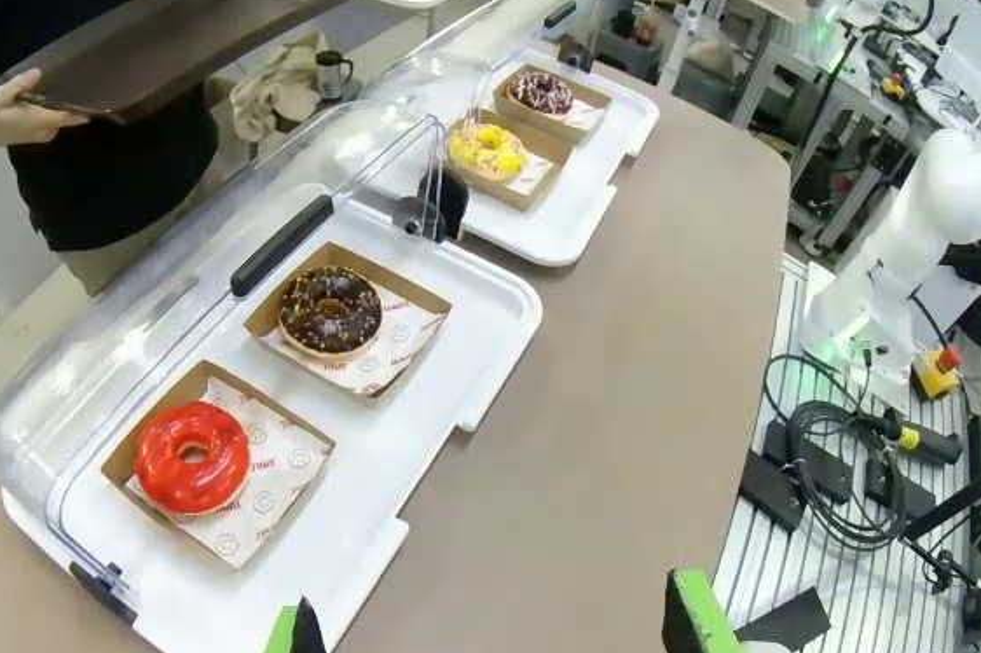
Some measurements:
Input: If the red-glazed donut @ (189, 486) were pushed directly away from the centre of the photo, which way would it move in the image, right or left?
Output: left
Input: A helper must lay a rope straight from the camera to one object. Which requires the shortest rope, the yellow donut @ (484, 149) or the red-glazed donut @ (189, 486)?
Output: the red-glazed donut
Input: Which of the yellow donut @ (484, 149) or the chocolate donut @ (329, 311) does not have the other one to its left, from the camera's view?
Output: the chocolate donut
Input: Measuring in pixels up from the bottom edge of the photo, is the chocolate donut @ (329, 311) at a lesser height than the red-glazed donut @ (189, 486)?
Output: no
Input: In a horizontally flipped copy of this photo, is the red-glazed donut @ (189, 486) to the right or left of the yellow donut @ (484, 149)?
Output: right
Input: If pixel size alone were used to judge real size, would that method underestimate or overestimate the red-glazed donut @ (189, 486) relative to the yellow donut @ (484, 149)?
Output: overestimate
